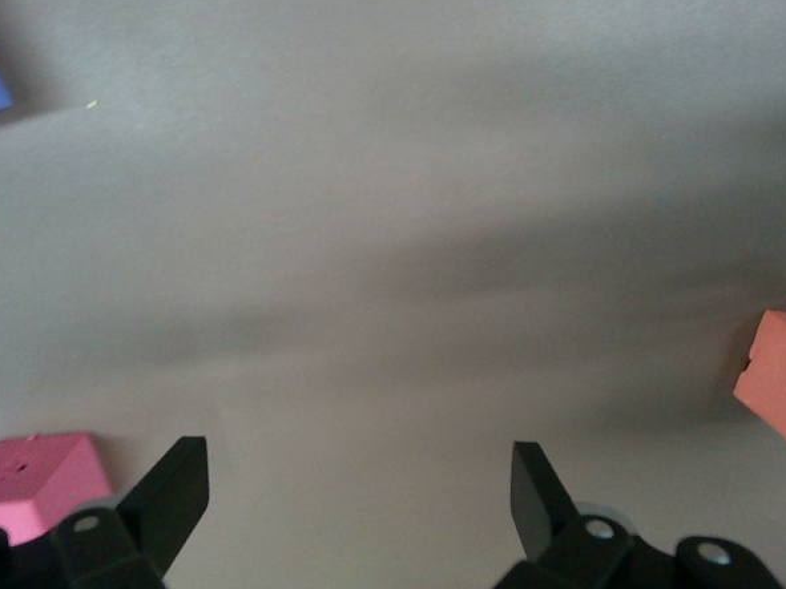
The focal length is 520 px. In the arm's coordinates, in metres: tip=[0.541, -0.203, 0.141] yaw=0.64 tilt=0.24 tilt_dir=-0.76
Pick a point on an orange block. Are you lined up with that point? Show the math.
Orange block: pixel (777, 382)
Spot straight below the gripper: (364, 301)
Error right in the image: about 0.243 m
Error up in the image: about -0.049 m
Image right, in the arm's axes = (cos(yaw), sin(yaw)) = (cos(0.64), sin(0.64)) = (0.802, 0.597)
Image up, in the arm's axes = (-sin(yaw), cos(yaw)) = (-0.597, 0.802)
Move = error right * image right + error up * image up = 0.243 * (0.802, 0.597) + (-0.049) * (-0.597, 0.802) = (0.224, 0.106) m
Target = tip + move = (0.541, -0.203) + (0.224, 0.106) = (0.765, -0.097) m
Distance to move = sqrt(0.224^2 + 0.106^2) = 0.248 m
Lined up (within 0.02 m)? 0.248 >= 0.02, so no
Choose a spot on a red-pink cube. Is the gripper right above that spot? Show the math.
Red-pink cube: pixel (29, 481)
Spot straight below the gripper: (364, 301)
Error right in the image: about -0.194 m
Error up in the image: about -0.092 m
Image right, in the arm's axes = (cos(yaw), sin(yaw)) = (cos(0.64), sin(0.64)) = (0.802, 0.597)
Image up, in the arm's axes = (-sin(yaw), cos(yaw)) = (-0.597, 0.802)
Move = error right * image right + error up * image up = -0.194 * (0.802, 0.597) + (-0.092) * (-0.597, 0.802) = (-0.101, -0.190) m
Target = tip + move = (0.541, -0.203) + (-0.101, -0.190) = (0.440, -0.393) m
Distance to move = sqrt((-0.101)^2 + (-0.190)^2) = 0.215 m
Lined up (within 0.02 m)? 0.215 >= 0.02, so no
